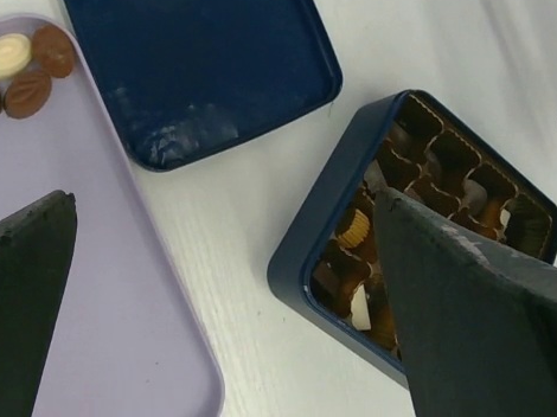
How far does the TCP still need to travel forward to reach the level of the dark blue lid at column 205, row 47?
The dark blue lid at column 205, row 47 is 220 millimetres ahead.

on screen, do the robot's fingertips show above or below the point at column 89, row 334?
In the photo, the robot's fingertips are above the point at column 89, row 334.

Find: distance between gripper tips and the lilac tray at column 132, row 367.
Around 237 millimetres, I'd say.

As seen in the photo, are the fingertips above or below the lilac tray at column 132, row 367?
The fingertips appear above the lilac tray at column 132, row 367 in the photo.

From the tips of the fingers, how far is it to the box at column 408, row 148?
290 millimetres.

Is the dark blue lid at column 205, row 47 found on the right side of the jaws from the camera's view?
Nope.

